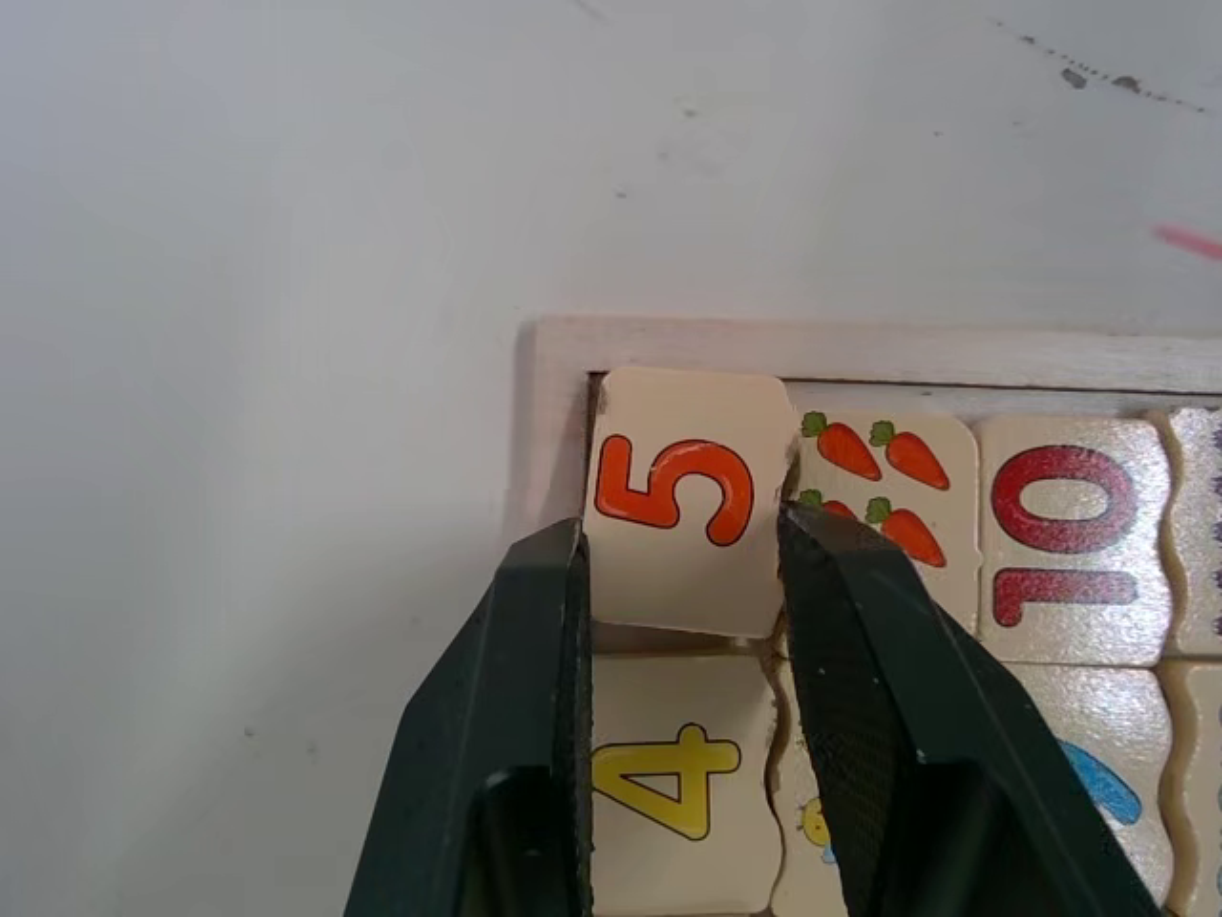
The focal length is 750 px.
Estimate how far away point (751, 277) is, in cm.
11.3
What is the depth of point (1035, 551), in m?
0.108
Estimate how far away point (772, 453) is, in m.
0.104
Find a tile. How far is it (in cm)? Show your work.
Location: (1075, 591)
Opposite edges: (1074, 417), (1074, 661)
Size in pixels = 661 - 417 = 244 px
Real size: about 3.5 cm
Distance = focal length * real size / size in pixels = 750 * 3.5 / 244 = 10.8 cm
